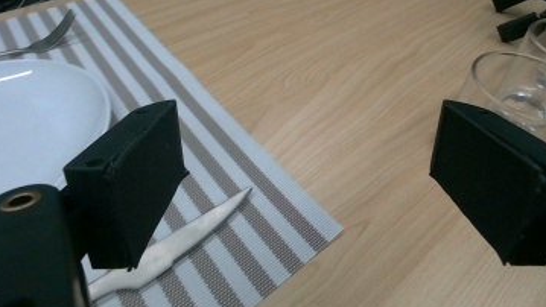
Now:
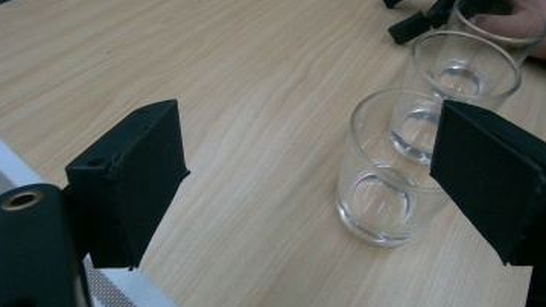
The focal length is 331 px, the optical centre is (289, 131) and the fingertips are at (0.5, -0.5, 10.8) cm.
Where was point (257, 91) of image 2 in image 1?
[372, 58]
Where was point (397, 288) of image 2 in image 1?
[471, 233]
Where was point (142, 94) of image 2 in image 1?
[277, 45]
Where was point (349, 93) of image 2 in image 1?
[453, 72]
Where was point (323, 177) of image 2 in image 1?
[425, 128]
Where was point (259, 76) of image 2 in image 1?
[374, 47]
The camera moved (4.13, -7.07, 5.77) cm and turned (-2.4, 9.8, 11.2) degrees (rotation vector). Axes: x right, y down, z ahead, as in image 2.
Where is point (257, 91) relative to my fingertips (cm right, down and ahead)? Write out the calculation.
Match in image 1: (372, 58)
Lens distortion: small
Without the rotation = (372, 58) rotated by (2.4, -9.8, -11.2) degrees = (298, 36)
Shift in y = 36 - 91 = -55 px
Pixels from centre = 36 - 131 = -95 px
Depth = (focal length × move down - pixels from centre × move ahead) / shift = (331 × (-7.07) - (-95) × 5.77) / (-55) = (-2340.17 - (-548.15)) / (-55) = -1792.02 / (-55) = 32.6 cm
Right of the camera = (x - centre x) × depth / focal length = (257 - 289) × 32.6 / 331 = -3.2 cm
Down from the camera = (y - centre y) × depth / focal length = (91 - 131) × 32.6 / 331 = -3.9 cm
Offset = (right, down, depth) - fingertips = (-3.2, -3.9, 32.6) - (0.5, -0.5, 10.8) = (-3.7, -3.4, 21.8) cm
Between the fingers? no
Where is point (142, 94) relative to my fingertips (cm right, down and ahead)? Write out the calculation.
Match in image 1: (277, 45)
Lens distortion: small
Without the rotation = (277, 45) rotated by (2.4, -9.8, -11.2) degrees = (201, 37)
Shift in x = 201 - 142 = 59 px
Pixels from centre = 201 - 289 = -88 px
Depth = (focal length × move right - pixels from centre × move ahead) / shift = (331 × 4.13 - (-88) × 5.77) / 59 = (1367.03 - (-507.76)) / 59 = 1874.79 / 59 = 31.8 cm
Right of the camera = (x - centre x) × depth / focal length = (142 - 289) × 31.8 / 331 = -14.1 cm
Down from the camera = (y - centre y) × depth / focal length = (94 - 131) × 31.8 / 331 = -3.6 cm
Offset = (right, down, depth) - fingertips = (-14.1, -3.6, 31.8) - (0.5, -0.5, 10.8) = (-14.6, -3.1, 21.0) cm
Between the fingers? no
